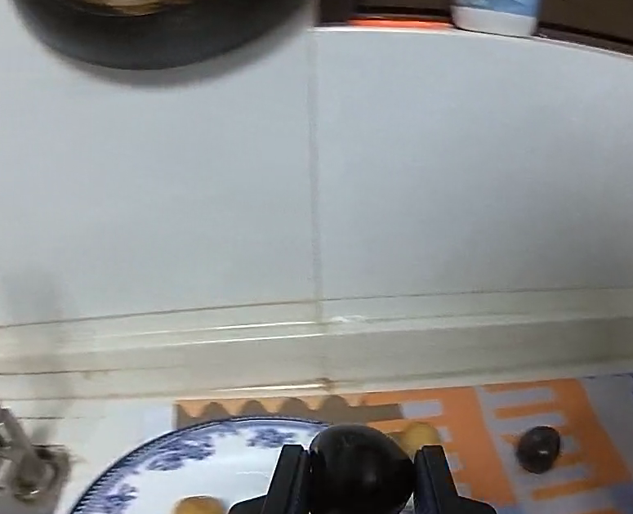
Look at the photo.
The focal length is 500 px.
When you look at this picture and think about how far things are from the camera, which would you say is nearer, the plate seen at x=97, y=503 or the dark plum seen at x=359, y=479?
the dark plum

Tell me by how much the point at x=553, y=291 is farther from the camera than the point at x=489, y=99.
5.9cm

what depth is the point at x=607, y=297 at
35.7cm

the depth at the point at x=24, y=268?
32.8cm

